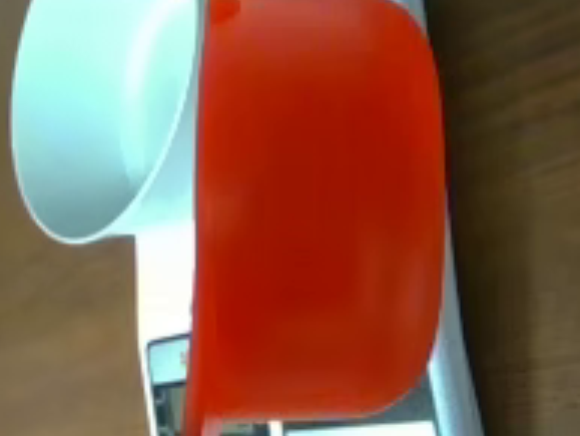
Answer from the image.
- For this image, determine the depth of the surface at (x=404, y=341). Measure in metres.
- 0.100 m
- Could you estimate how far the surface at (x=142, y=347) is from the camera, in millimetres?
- 391 mm
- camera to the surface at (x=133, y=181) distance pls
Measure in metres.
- 0.363 m
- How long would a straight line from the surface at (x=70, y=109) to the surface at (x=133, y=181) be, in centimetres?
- 3.8 cm
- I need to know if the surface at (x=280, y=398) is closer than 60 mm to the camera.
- no
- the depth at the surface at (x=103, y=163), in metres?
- 0.366 m
